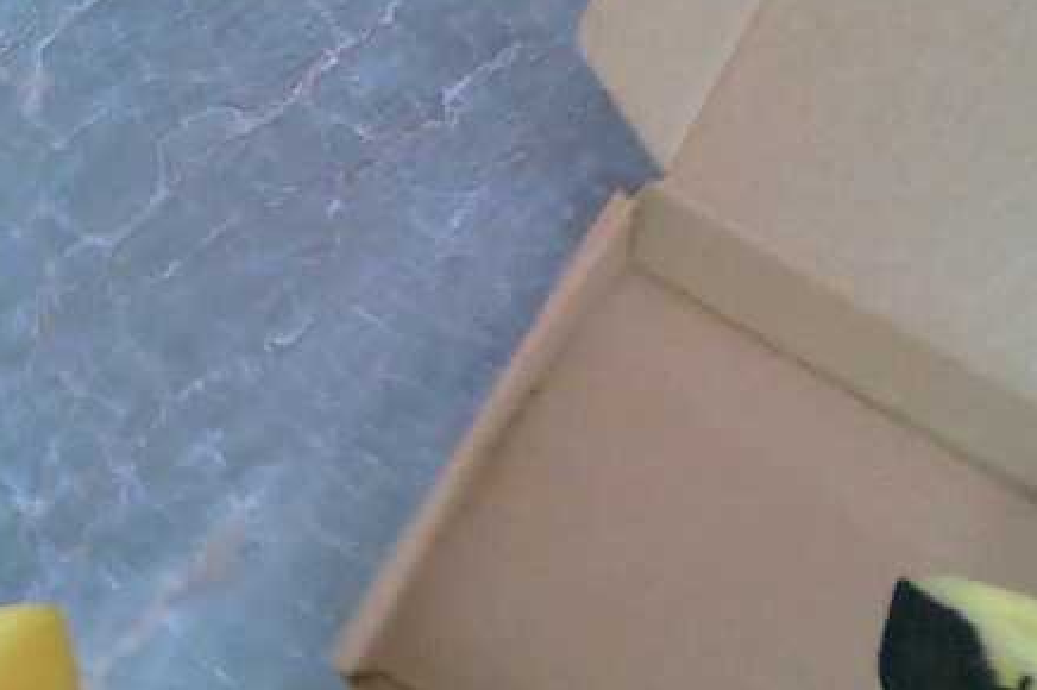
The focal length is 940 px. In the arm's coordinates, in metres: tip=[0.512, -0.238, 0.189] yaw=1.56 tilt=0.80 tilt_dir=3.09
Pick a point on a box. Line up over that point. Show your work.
Box: at (624, 619)
Where the gripper would land: (457, 620)
Error right in the picture ≈ 0.045 m
Error up in the picture ≈ -0.001 m
Picture right, in the arm's axes = (cos(yaw), sin(yaw)) = (cos(1.56), sin(1.56)) = (0.011, 1.000)
Picture up, in the arm's axes = (-sin(yaw), cos(yaw)) = (-1.000, 0.011)
Move = error right * picture right + error up * picture up = 0.045 * (0.011, 1.000) + (-0.001) * (-1.000, 0.011) = (0.001, 0.045) m
Target = tip + move = (0.512, -0.238) + (0.001, 0.045) = (0.513, -0.193) m
Distance to move = sqrt(0.001^2 + 0.045^2) = 0.045 m
Lined up before the move (within 0.02 m)? 0.045 >= 0.02, so no
